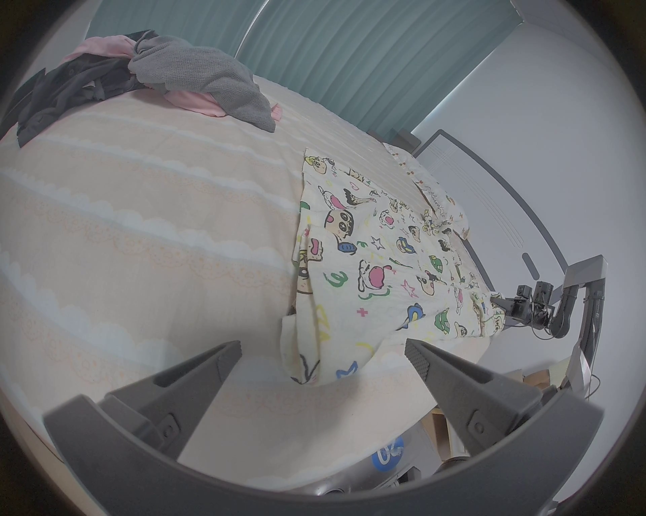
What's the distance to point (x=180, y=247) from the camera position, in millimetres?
98 mm.
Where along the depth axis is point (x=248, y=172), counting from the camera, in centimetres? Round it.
18 cm.
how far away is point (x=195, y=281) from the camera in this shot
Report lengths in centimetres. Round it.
9 cm.
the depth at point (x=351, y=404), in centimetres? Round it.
10 cm.
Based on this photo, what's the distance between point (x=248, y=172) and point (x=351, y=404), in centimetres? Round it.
24 cm.
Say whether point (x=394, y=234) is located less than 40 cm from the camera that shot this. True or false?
True.
